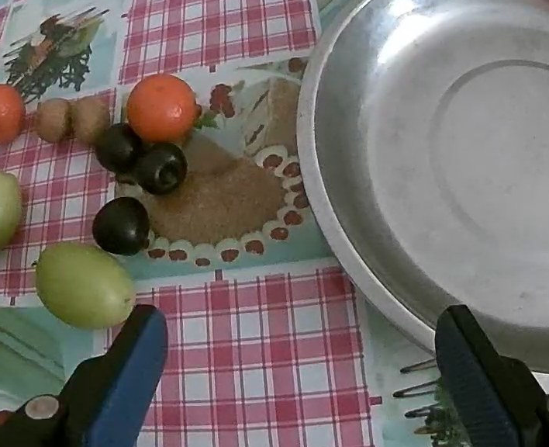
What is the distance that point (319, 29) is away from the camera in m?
0.26

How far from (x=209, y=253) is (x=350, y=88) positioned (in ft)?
0.34

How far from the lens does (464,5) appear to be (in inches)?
9.17

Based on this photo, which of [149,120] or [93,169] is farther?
[93,169]

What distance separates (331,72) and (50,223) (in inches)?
6.76

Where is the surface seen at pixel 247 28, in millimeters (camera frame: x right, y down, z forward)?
(-17, -115, 265)

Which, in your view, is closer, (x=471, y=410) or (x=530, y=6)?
(x=471, y=410)

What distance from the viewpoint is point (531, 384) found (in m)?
0.08

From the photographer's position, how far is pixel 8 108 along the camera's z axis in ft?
0.82

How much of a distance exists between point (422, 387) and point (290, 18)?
0.21 metres

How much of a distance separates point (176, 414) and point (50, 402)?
13.1cm

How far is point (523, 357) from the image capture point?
0.540 feet

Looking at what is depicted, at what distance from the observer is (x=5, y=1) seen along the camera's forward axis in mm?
331

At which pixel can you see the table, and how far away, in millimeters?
(270, 401), 193 millimeters

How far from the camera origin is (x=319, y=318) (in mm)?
203

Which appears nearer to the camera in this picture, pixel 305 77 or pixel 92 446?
pixel 92 446

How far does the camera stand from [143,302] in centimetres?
22.1

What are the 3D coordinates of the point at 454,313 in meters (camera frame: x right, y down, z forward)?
(0.040, 0.021, 0.100)
